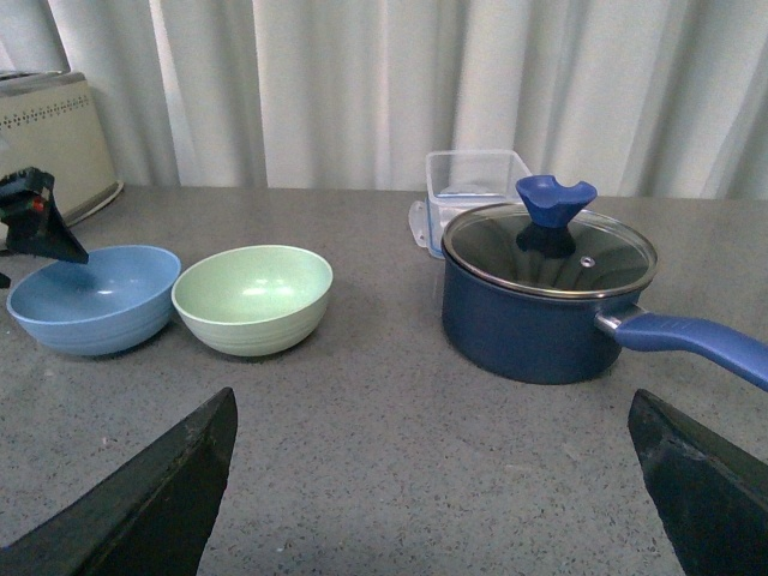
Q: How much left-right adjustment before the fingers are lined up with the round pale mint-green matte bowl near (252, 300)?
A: left: 137 mm
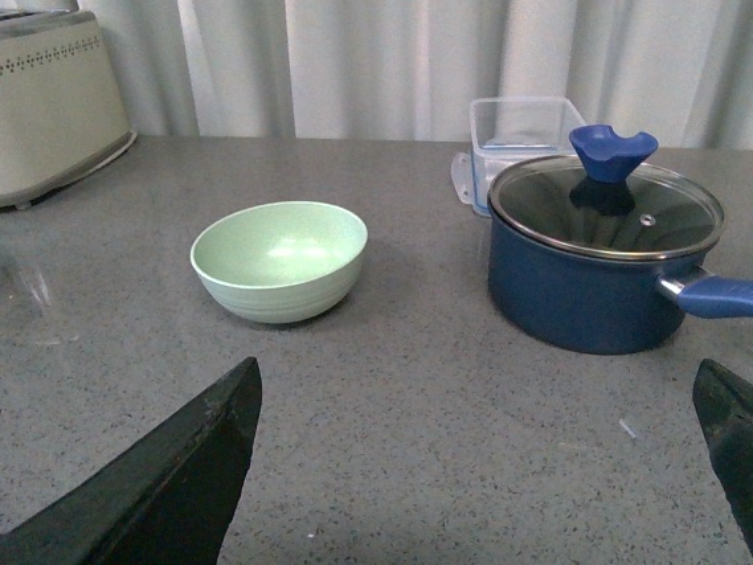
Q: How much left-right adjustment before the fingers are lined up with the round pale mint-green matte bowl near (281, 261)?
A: left: 135 mm
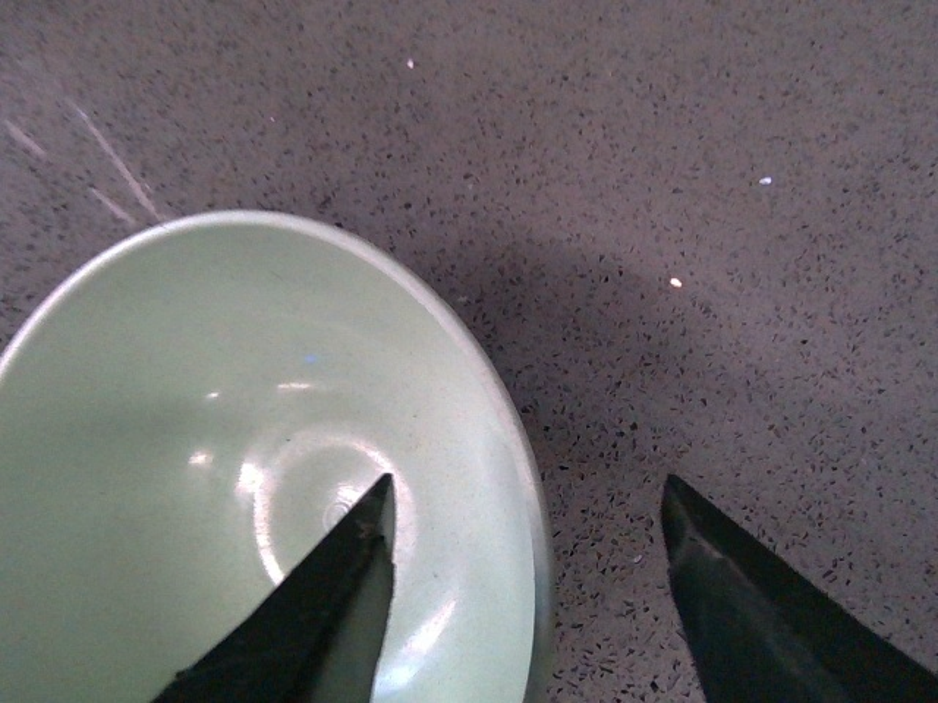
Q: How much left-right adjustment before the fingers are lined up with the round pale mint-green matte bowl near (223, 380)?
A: left: 78 mm
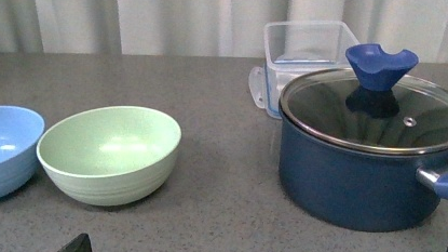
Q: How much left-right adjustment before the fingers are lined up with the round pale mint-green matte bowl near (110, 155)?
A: left: 133 mm
